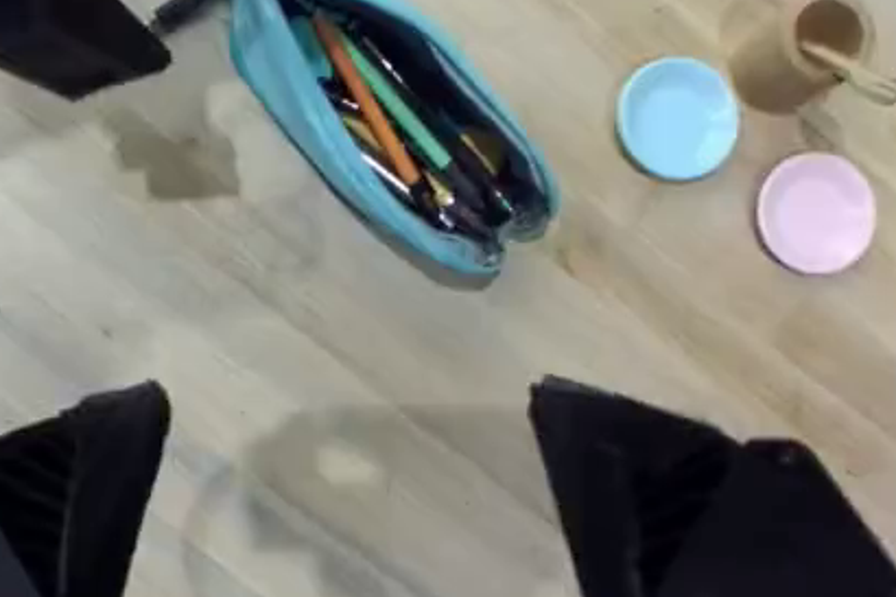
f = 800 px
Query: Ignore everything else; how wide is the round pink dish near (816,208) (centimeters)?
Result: 8.0 centimeters
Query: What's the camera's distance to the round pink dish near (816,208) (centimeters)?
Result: 52.2 centimeters
